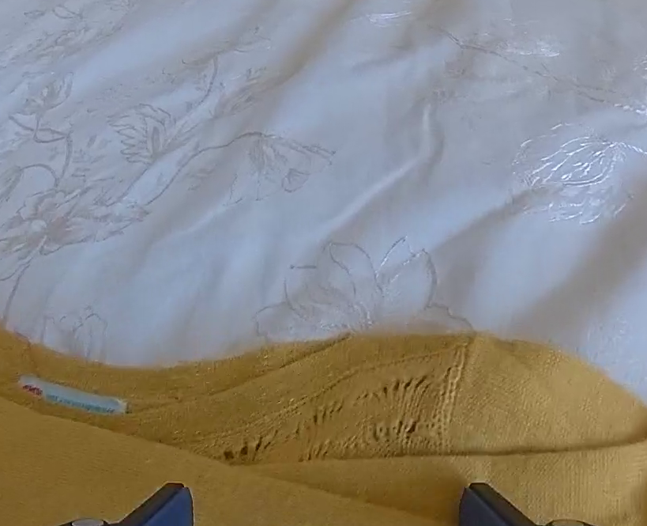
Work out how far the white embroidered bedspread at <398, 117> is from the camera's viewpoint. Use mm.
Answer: 259 mm
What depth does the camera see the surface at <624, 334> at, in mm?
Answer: 170 mm
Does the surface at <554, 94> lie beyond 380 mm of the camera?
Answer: Nope
